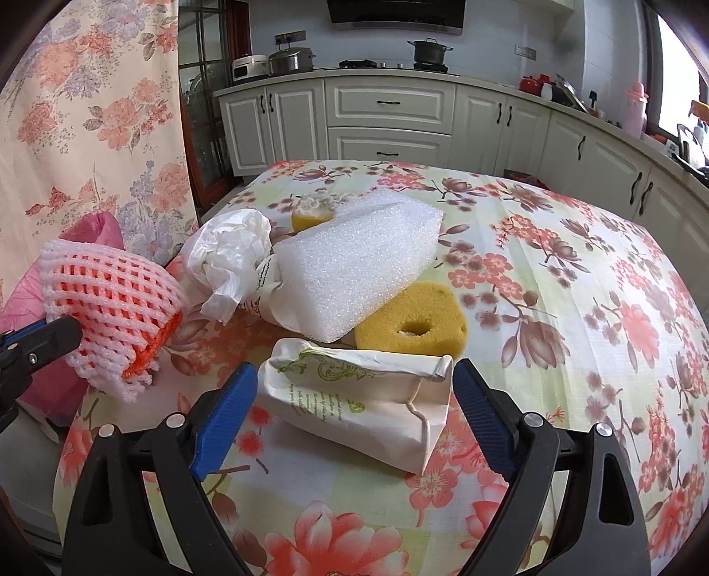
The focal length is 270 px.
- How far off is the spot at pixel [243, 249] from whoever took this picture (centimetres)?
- 14.4 centimetres
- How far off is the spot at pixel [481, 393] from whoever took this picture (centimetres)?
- 8.5 centimetres
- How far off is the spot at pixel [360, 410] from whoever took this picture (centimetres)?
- 11.8 centimetres
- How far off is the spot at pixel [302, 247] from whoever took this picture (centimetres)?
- 12.4 centimetres
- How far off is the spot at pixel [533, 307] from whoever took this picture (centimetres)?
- 19.5 centimetres
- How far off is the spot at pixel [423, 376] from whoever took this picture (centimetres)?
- 11.5 centimetres
